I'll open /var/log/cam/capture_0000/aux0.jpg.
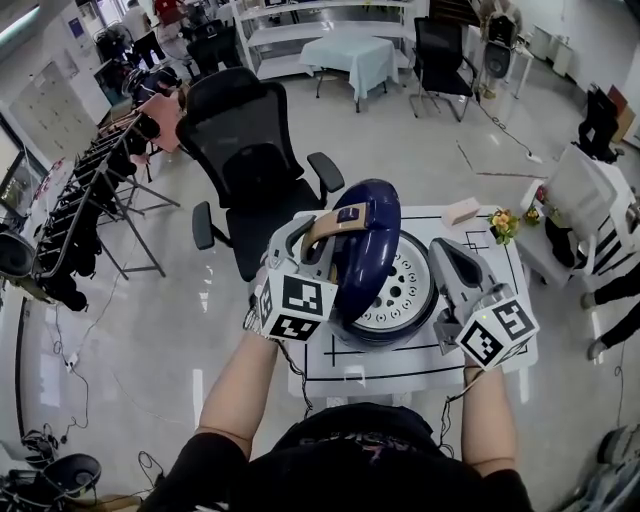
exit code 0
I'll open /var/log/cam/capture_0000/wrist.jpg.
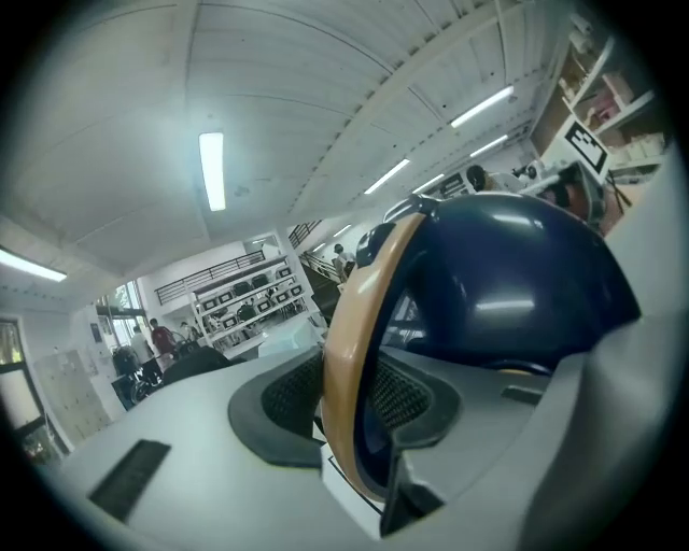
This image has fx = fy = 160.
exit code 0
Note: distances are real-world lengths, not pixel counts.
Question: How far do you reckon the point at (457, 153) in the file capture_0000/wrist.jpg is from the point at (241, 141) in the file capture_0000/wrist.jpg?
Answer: Best guess: 5.48 m.

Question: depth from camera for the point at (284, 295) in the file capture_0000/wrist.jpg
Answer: It's 2.96 m away.

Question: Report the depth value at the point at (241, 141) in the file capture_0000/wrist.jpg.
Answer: 1.31 m from the camera.

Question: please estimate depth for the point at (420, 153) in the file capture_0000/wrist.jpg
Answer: About 3.18 m from the camera.

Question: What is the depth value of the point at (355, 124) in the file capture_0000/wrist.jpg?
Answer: It's roughly 1.69 m from the lens.

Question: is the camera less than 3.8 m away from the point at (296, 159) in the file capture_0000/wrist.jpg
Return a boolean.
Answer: true

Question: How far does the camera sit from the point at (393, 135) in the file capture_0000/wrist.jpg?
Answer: I'd estimate 2.25 m.

